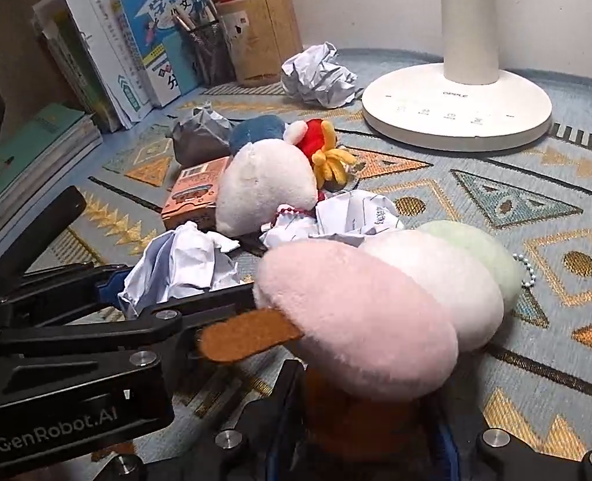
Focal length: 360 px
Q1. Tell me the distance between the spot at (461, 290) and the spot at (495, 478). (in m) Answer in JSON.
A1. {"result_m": 0.049}

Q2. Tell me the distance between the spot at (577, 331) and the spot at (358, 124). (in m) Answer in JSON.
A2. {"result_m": 0.225}

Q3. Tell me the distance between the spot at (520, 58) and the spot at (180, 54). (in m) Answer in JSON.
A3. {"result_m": 0.454}

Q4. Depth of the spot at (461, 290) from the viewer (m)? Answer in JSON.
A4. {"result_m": 0.086}

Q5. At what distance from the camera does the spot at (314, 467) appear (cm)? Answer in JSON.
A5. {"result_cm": 11.3}

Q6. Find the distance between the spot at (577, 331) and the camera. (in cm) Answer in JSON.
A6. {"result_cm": 11.5}

